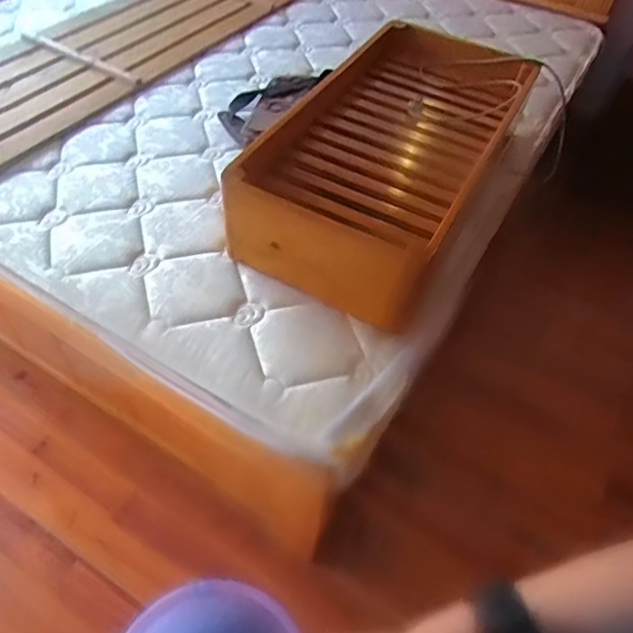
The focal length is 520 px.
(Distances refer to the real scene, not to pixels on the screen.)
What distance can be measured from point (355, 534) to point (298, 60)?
1.420 m

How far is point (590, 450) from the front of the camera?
56.03 inches

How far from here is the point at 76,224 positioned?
42.63 inches

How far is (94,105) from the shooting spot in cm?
138.0

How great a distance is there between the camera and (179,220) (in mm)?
1114

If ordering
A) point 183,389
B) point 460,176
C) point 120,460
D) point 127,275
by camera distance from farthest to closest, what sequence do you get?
1. point 120,460
2. point 460,176
3. point 127,275
4. point 183,389

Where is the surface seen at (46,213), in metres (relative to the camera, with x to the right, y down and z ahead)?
(-0.586, -0.224, 1.128)

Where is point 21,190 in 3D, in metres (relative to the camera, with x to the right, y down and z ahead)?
(-0.653, -0.279, 1.152)

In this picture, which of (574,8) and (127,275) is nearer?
(127,275)

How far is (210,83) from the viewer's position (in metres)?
1.509

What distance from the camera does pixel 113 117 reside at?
135.5 cm

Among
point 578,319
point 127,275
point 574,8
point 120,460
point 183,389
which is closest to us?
point 183,389

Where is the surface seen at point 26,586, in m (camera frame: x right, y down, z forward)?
(-0.634, 0.590, 1.137)

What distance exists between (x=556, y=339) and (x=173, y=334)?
111.6 centimetres

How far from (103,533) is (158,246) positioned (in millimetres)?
700

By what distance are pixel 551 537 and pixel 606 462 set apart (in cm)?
25.0

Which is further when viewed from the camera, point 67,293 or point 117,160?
point 117,160

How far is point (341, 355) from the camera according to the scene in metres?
0.980

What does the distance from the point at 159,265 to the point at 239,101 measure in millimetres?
614

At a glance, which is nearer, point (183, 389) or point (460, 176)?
point (183, 389)

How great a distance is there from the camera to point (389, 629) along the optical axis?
1.133 metres

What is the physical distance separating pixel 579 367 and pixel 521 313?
237 mm

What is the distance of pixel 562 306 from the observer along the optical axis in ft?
4.911
